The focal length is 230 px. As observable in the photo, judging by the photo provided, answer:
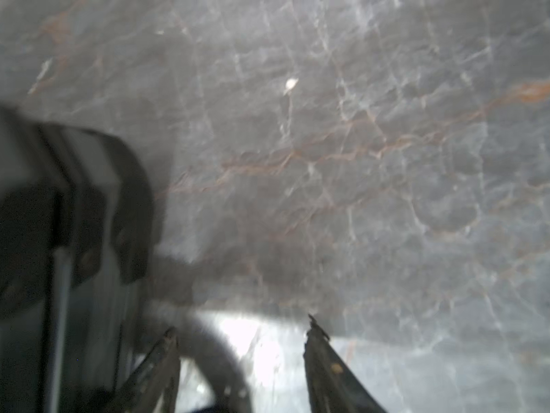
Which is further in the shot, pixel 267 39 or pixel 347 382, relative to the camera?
pixel 267 39

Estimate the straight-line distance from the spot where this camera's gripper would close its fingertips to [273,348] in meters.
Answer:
0.02

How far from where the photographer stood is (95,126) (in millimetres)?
94

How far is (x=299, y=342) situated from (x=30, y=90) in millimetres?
162

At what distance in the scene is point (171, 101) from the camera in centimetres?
9.3

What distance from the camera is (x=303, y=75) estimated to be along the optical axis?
0.303 feet

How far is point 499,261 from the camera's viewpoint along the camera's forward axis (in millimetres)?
100

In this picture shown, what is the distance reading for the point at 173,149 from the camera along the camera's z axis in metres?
0.10

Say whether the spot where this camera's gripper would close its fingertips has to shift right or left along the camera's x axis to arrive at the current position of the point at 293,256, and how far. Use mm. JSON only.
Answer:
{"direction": "right", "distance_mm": 18}

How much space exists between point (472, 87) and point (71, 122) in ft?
0.54

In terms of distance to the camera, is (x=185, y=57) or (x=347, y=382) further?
(x=185, y=57)

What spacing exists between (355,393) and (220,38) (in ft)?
0.40

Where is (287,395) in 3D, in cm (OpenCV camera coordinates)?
(0.5, 8.1, 10.7)

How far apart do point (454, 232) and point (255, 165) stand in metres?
0.08

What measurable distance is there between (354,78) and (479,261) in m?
0.08

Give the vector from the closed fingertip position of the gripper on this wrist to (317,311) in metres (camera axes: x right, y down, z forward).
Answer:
(0.029, -0.009, 0.008)

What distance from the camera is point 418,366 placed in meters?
0.10

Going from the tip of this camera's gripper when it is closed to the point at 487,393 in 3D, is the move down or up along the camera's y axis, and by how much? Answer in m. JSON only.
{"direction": "down", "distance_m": 0.021}

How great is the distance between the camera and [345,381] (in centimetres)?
6.9

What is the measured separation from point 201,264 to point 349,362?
0.08 m

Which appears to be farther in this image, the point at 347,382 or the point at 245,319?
the point at 245,319

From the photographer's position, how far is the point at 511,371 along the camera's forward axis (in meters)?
0.10

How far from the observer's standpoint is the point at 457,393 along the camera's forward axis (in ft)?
0.35

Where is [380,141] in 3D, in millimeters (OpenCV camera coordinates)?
(40, -24, 95)

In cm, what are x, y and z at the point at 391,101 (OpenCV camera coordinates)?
(4.3, -3.7, 9.4)
